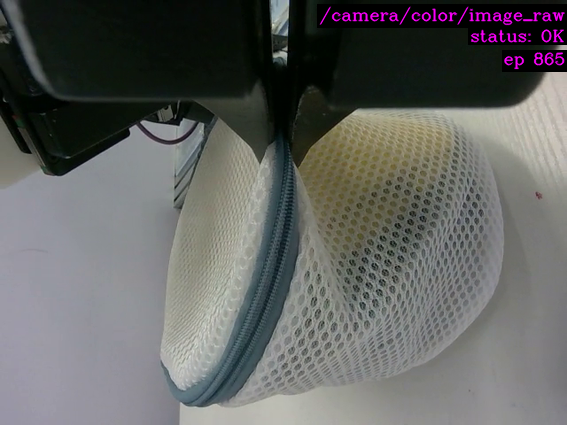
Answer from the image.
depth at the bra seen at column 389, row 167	14 cm
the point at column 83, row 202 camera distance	65 cm
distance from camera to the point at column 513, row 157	17 cm
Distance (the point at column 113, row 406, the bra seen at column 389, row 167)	62 cm
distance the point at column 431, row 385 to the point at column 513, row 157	13 cm
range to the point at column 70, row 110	15 cm
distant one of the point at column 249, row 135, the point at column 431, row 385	the point at column 431, row 385
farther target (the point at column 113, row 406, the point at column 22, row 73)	the point at column 113, row 406
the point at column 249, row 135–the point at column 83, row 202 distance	66 cm
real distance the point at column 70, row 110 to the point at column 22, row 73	2 cm
